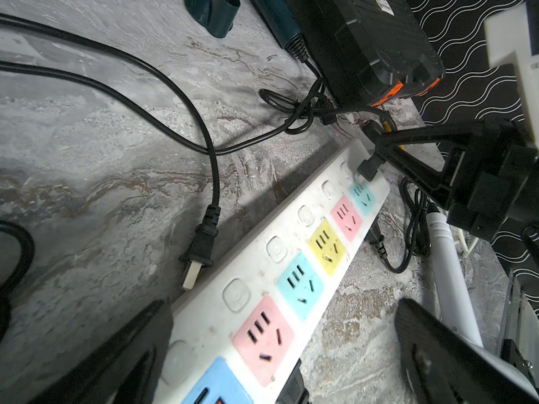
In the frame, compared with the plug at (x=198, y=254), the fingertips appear lower.
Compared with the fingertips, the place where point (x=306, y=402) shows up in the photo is lower.
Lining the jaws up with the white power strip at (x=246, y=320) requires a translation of 2.3 centimeters left and 4.4 centimeters down.
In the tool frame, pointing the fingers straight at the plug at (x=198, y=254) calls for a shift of 5.5 centimeters left and 2.0 centimeters down.
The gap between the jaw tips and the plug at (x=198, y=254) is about 7.8 centimeters.
